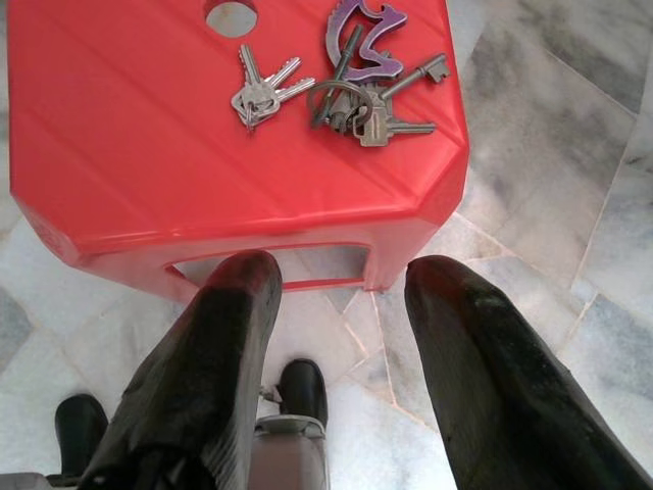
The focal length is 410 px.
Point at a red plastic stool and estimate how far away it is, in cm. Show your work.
Position in the image: (132, 132)
Opposite edges: (11, 150), (467, 150)
Apparent size = 467 - 11 = 456 px
True size ≈ 25.8 cm
Depth = focal length · true size / apparent size = 410 · 25.8 / 456 = 23.2 cm
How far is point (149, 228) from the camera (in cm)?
22.2
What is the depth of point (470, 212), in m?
0.68
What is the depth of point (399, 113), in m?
0.23
